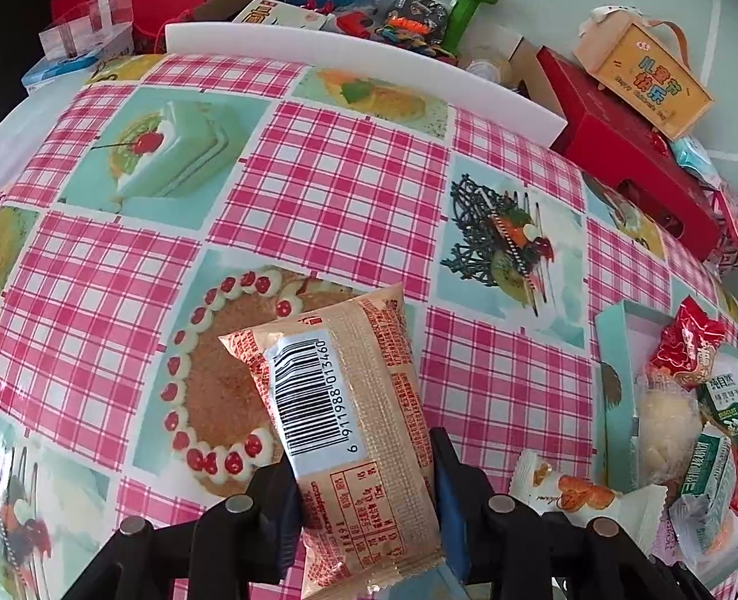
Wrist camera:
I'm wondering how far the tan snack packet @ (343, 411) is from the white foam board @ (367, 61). 30.0 cm
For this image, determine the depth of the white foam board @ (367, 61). 26.8 cm
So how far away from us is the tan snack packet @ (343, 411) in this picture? 9.2 cm
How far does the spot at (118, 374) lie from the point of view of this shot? 13.4 cm
